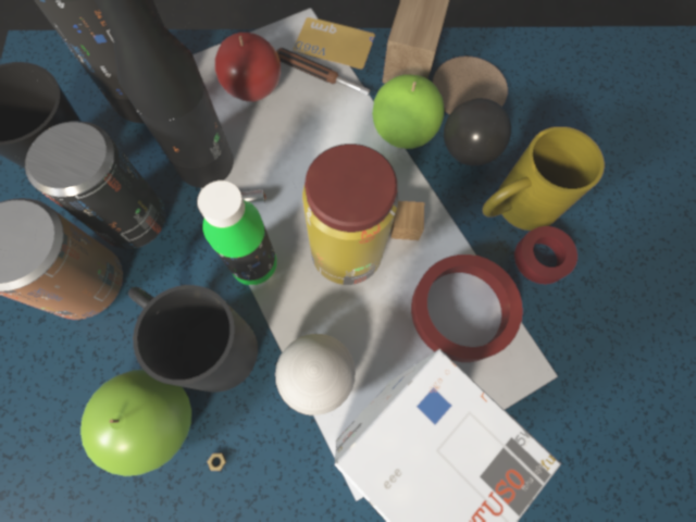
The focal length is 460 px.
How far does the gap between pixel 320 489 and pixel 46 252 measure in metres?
0.286

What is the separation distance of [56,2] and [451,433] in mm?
416

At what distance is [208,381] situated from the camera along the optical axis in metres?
0.331

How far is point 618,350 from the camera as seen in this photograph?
0.431 metres

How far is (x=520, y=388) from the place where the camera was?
0.417m

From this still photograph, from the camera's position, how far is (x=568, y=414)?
0.411 metres

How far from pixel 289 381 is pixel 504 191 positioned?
245mm

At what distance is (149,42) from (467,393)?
303 mm

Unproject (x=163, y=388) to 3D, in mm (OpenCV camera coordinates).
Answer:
(-143, 99, 355)

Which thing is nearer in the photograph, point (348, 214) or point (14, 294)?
point (348, 214)

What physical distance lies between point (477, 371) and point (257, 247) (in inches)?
9.06

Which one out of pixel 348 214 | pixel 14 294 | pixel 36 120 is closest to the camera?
pixel 348 214

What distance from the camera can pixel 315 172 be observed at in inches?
12.62

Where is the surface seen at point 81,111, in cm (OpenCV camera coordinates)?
(-29.4, -16.4, 50.2)

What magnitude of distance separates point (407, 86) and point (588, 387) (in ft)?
1.081

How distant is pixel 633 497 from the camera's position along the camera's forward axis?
39.1 cm

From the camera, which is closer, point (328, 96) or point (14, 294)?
point (14, 294)

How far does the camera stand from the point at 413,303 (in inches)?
16.67

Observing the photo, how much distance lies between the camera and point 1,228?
33.9 centimetres

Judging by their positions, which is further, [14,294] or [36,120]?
[36,120]

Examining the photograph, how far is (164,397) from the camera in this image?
0.350 m

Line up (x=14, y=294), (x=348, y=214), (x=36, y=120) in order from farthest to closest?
(x=36, y=120)
(x=14, y=294)
(x=348, y=214)

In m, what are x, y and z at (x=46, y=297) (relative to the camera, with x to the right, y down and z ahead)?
(-0.237, 0.029, 0.358)
